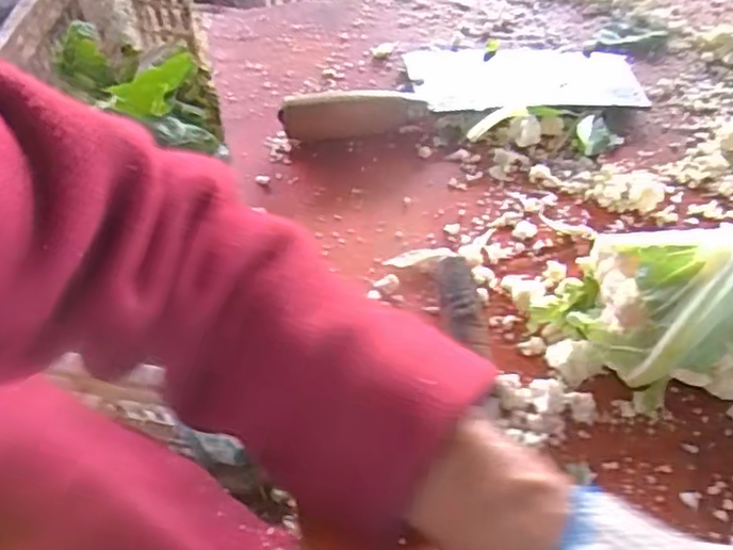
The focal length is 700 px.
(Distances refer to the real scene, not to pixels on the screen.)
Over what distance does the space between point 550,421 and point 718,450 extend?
0.283 ft

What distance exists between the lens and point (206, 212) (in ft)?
0.93

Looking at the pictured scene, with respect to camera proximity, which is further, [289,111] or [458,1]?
[458,1]

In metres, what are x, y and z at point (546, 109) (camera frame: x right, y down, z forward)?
(0.125, -0.116, 0.493)

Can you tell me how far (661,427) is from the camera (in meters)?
0.37

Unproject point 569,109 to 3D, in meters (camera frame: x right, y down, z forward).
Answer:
(0.142, -0.116, 0.495)

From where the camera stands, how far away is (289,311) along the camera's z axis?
0.27 m

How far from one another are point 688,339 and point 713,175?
0.647 ft

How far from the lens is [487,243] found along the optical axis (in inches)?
17.00

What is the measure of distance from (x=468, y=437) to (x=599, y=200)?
0.25 meters

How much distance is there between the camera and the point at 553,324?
393mm

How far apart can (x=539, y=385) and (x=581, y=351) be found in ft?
0.10

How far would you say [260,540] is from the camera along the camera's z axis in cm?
38.9

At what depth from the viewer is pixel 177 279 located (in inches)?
10.60

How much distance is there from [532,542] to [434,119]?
0.32 metres

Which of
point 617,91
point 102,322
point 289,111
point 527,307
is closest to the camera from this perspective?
point 102,322

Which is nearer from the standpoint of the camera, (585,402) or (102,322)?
(102,322)

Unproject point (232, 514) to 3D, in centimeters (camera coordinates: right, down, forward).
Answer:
(-7.8, 13.9, 40.7)

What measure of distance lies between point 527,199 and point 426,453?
0.24 m

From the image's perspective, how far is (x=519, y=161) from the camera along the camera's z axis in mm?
474

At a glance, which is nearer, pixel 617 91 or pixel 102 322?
pixel 102 322

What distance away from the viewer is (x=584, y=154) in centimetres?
47.4

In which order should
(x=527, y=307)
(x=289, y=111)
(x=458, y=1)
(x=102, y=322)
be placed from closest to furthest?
(x=102, y=322) < (x=527, y=307) < (x=289, y=111) < (x=458, y=1)
